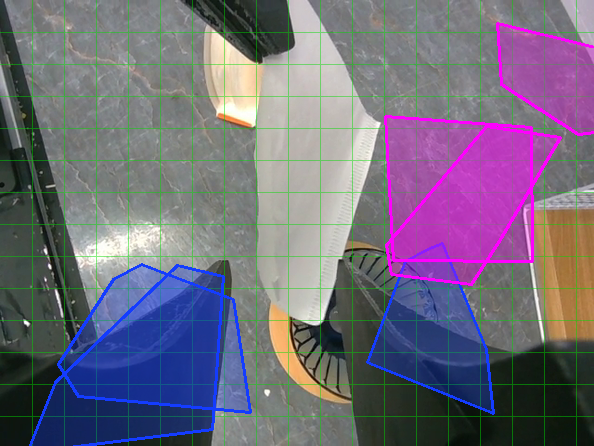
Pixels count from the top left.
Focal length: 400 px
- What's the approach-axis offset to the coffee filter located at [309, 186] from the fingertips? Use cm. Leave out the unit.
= 3.2
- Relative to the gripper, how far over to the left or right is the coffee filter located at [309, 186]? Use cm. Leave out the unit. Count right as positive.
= 1.1
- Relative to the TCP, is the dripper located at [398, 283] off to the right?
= yep
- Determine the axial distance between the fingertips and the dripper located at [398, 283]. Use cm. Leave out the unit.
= 6.0
